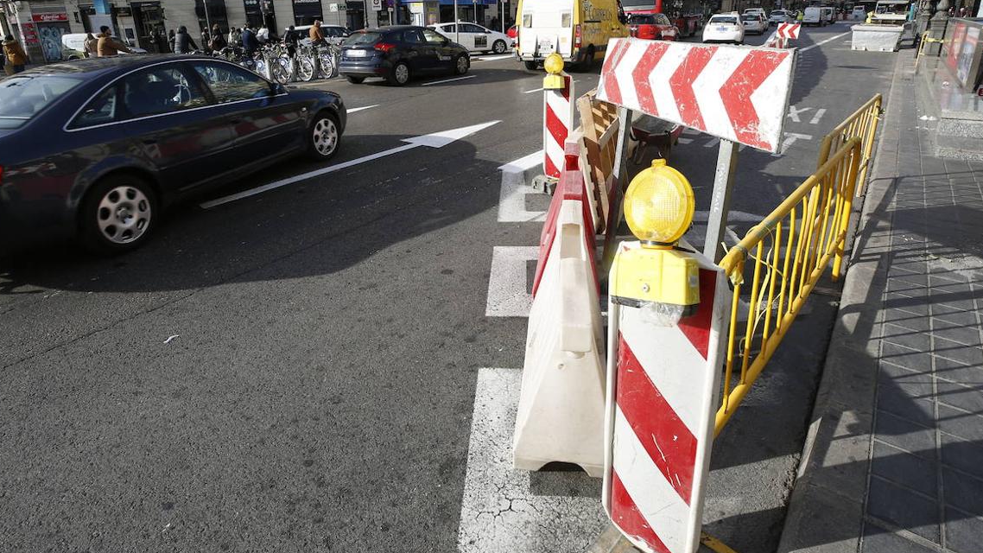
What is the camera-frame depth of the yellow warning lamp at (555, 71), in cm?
514.1
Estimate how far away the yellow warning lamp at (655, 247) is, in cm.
146.8
